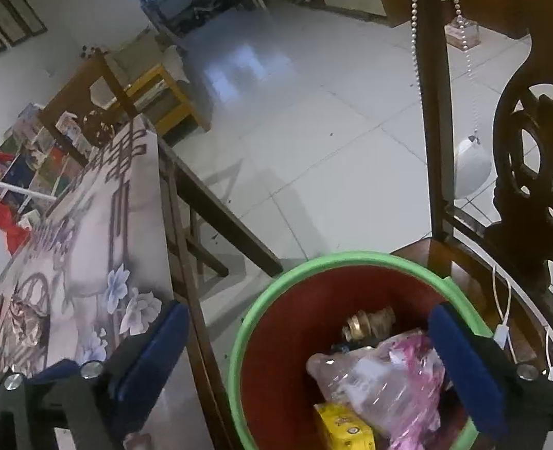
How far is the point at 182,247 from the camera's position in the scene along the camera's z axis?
44.8 centimetres

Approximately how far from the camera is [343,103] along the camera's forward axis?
1.574m

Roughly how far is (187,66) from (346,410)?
12.838ft

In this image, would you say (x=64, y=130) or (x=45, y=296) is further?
(x=64, y=130)

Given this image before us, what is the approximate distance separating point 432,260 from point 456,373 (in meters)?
0.497

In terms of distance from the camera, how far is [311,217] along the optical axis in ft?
4.098

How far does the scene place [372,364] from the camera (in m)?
0.288

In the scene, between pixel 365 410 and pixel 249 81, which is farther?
pixel 249 81

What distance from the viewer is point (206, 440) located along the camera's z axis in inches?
8.71

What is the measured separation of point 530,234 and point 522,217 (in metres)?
0.025

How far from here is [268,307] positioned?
0.317m

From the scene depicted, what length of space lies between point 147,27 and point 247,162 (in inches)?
102.87

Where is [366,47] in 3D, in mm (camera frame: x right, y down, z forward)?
(581, -1193, 1827)

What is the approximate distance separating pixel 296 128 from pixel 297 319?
1.421 meters

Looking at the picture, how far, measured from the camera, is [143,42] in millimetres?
2740

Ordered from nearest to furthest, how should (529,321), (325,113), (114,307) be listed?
(114,307)
(529,321)
(325,113)

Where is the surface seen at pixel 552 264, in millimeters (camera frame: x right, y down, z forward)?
(825, 127, 682)

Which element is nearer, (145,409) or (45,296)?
(145,409)

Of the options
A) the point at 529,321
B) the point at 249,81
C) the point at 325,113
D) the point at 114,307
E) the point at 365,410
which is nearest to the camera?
the point at 365,410

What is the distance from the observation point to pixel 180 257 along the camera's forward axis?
41.8 centimetres

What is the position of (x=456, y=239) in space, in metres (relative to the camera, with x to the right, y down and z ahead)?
(0.330, 0.028, 0.517)

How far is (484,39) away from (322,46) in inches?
46.75

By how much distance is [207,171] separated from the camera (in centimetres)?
179.8
